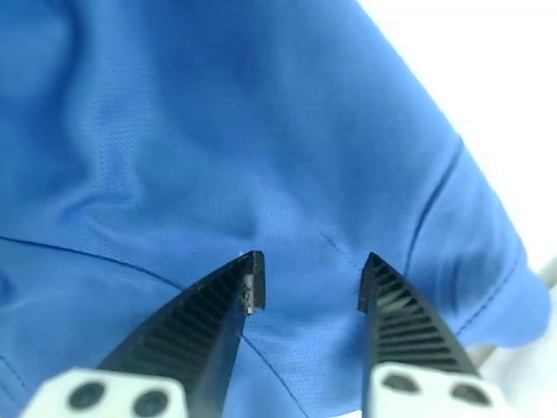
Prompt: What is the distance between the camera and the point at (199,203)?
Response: 5.1in from the camera.

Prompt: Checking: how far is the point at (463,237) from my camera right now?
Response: 5.2in.

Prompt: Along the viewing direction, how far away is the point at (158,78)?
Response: Maybe 4.6in.

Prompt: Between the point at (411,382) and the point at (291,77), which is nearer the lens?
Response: Should be the point at (411,382).

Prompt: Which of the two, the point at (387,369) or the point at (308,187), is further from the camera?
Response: I think the point at (308,187).

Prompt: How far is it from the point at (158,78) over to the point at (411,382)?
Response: ~4.1in

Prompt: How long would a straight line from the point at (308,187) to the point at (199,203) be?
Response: Straight line: 1.4in.

